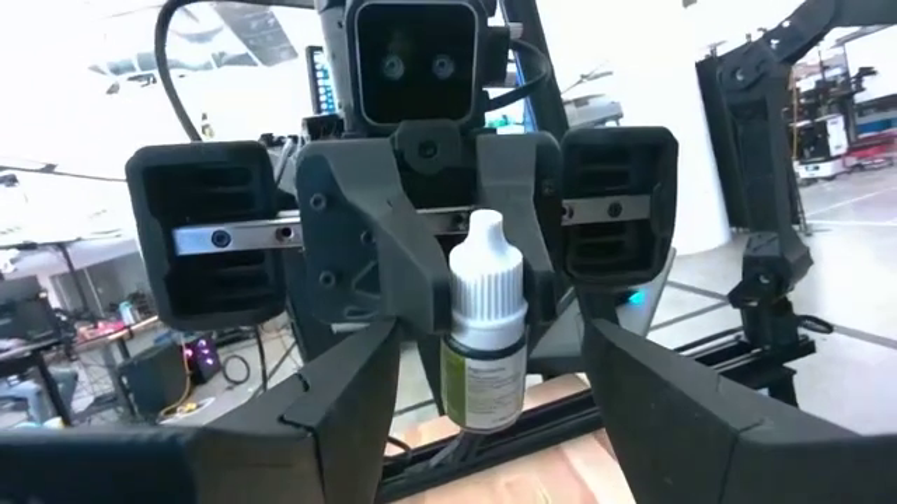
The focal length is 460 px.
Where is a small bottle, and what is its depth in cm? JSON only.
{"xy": [484, 345], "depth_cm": 8.6}
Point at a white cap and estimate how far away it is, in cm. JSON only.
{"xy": [484, 258], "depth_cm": 8.3}
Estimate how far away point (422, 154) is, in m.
0.161
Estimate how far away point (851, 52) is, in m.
4.495
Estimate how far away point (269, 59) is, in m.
3.689
